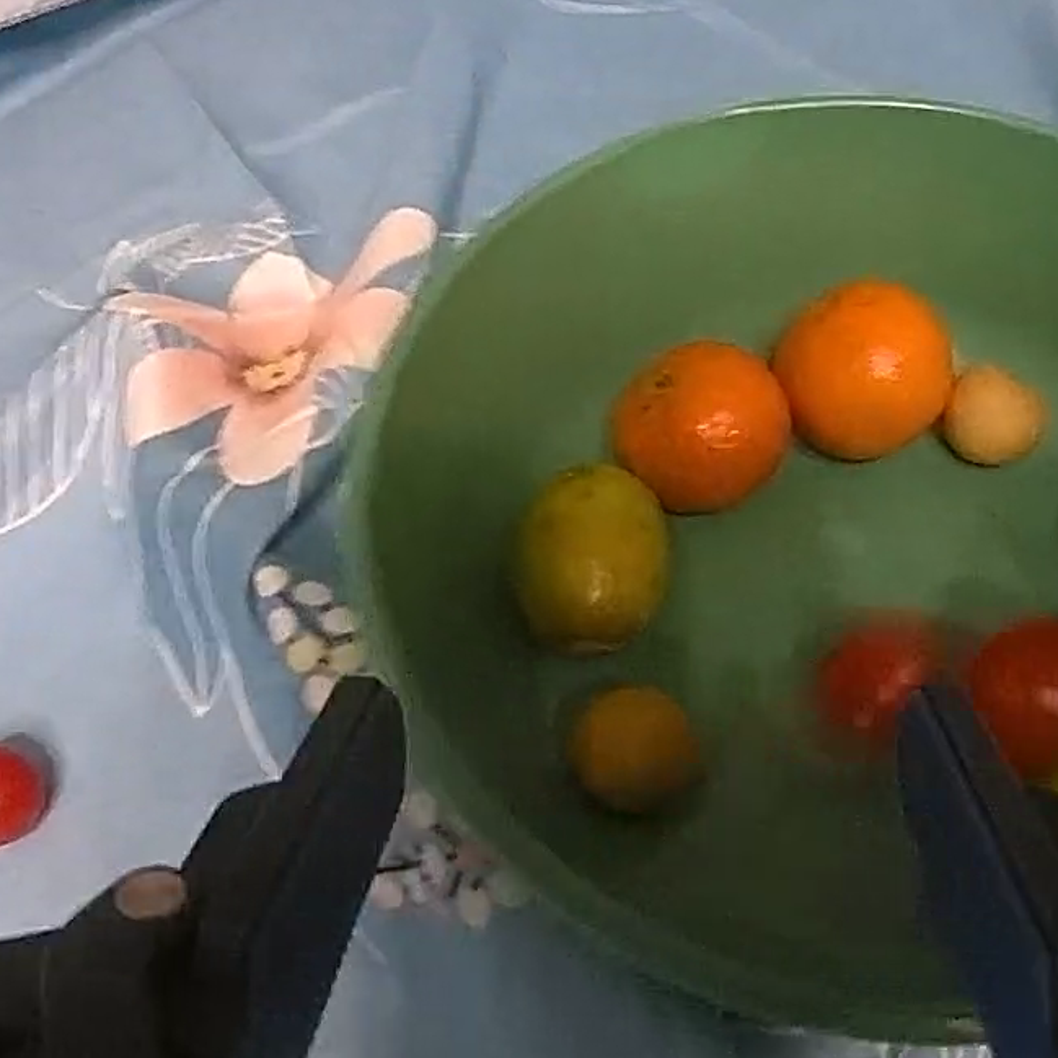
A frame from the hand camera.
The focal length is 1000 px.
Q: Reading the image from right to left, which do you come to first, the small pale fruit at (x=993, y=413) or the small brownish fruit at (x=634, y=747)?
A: The small pale fruit.
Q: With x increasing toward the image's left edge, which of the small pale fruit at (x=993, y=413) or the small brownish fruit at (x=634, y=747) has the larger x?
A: The small brownish fruit.
